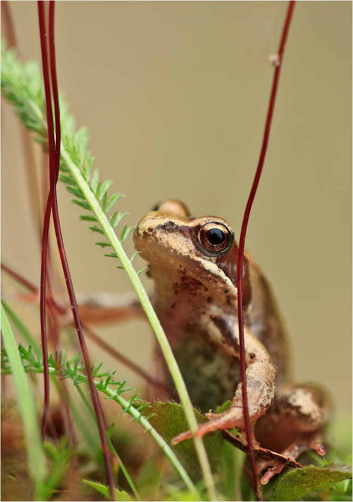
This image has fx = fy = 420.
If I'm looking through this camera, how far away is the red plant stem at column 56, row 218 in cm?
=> Somewhere near 4.8 centimeters.
